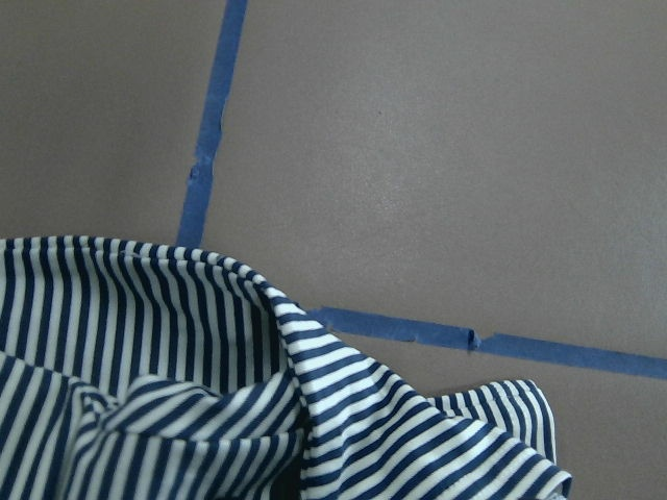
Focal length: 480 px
What is the depth value of the spot at (x=218, y=396)?
A. 9 centimetres
B. 4 centimetres
C. 17 centimetres
=> C.
i need the depth for the spot at (x=166, y=235)
A. 19 centimetres
B. 31 centimetres
=> A.
If I'm looking through this camera, how far away is the spot at (x=163, y=391)?
A. 23 centimetres
B. 17 centimetres
=> B.
